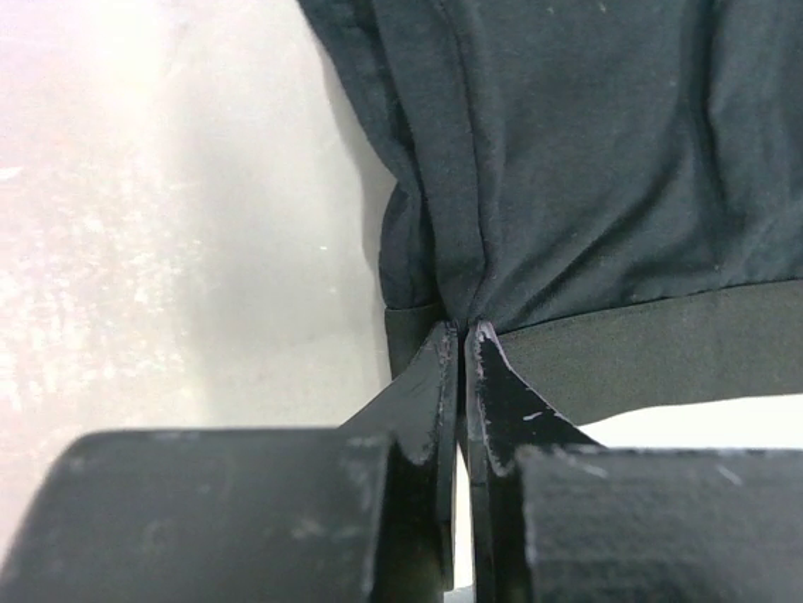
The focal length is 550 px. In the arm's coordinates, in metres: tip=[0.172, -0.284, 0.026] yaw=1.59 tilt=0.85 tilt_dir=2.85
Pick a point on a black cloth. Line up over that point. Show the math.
Black cloth: pixel (617, 118)
Spot straight below the gripper: (445, 325)
Error right in the image: about 0.052 m
Error up in the image: about 0.062 m
Image right, in the arm's axes = (cos(yaw), sin(yaw)) = (cos(1.59), sin(1.59)) = (-0.019, 1.000)
Image up, in the arm's axes = (-sin(yaw), cos(yaw)) = (-1.000, -0.019)
Move = error right * image right + error up * image up = 0.052 * (-0.019, 1.000) + 0.062 * (-1.000, -0.019) = (-0.063, 0.051) m
New position = tip + move = (0.172, -0.284) + (-0.063, 0.051) = (0.109, -0.233) m
Distance to move = sqrt((-0.063)^2 + 0.051^2) = 0.081 m
Already lined up (within 0.02 m)? 0.081 >= 0.02, so no
